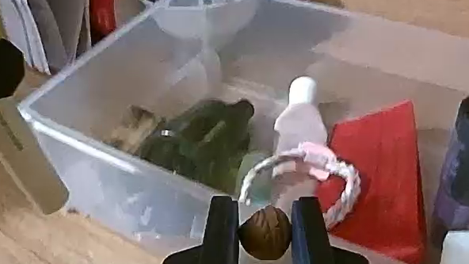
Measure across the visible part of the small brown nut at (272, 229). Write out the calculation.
Physical span ~ 1.3 cm
Edge pixels: (249, 253), (286, 216)
Span in the image = sqrt((286 - 249)**2 + (253 - 216)**2) = 52 px
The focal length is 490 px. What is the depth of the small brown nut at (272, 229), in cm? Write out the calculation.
Distance from the camera = focal length * physical span / span in the image = 490 * 1.3 / 52 = 12.2 cm
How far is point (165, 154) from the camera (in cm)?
23.8
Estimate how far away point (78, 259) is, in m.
0.243
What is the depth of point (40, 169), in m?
0.160
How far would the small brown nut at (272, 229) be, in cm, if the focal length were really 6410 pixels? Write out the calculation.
Distance from the camera = focal length * physical span / span in the image = 6410 * 1.3 / 52 = 160.2 cm
